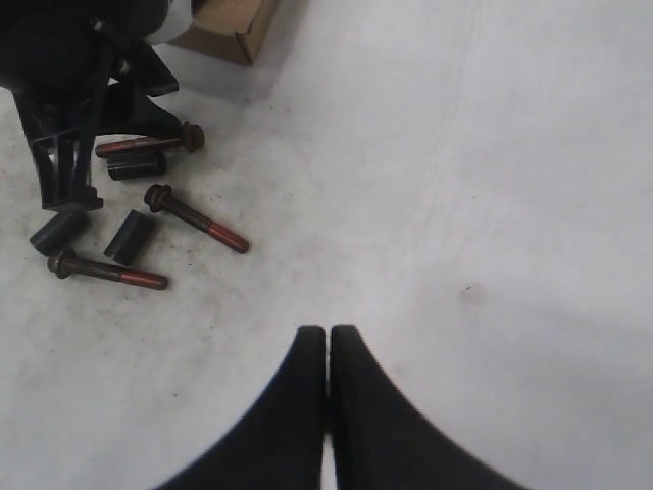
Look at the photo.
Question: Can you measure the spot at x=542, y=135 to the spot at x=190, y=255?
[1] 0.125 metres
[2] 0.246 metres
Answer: [2]

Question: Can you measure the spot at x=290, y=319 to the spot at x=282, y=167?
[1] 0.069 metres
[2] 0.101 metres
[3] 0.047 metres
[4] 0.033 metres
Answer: [2]

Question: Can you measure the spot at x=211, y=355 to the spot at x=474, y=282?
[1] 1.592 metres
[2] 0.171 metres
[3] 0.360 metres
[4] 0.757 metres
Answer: [2]

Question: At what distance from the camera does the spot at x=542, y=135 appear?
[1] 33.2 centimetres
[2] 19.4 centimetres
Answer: [1]

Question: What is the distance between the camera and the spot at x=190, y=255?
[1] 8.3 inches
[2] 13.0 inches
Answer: [2]

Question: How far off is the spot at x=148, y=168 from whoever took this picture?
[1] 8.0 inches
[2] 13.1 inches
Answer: [2]

